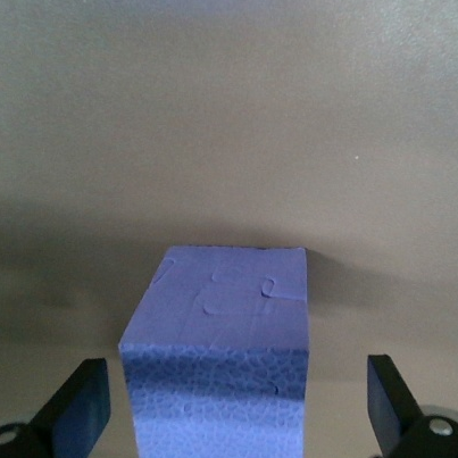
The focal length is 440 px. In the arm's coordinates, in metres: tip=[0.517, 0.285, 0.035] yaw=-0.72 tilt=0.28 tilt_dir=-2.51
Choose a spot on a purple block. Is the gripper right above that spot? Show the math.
Purple block: at (214, 347)
Where the gripper would land: (239, 361)
Offset right in the picture ≈ -0.004 m
Offset up in the picture ≈ 0.027 m
Picture right, in the arm's axes = (cos(yaw), sin(yaw)) = (cos(-0.72), sin(-0.72)) = (0.752, -0.659)
Picture up, in the arm's axes = (-sin(yaw), cos(yaw)) = (0.659, 0.752)
Move = offset right · picture right + offset up · picture up = -0.004 · (0.752, -0.659) + 0.027 · (0.659, 0.752) = (0.015, 0.023) m
Target = tip + move = (0.517, 0.285) + (0.015, 0.023) = (0.532, 0.308) m
Distance to move = √(0.015² + 0.023²) = 0.027 m
Lined up (within 0.02 m)? 0.027 ≥ 0.02, so no
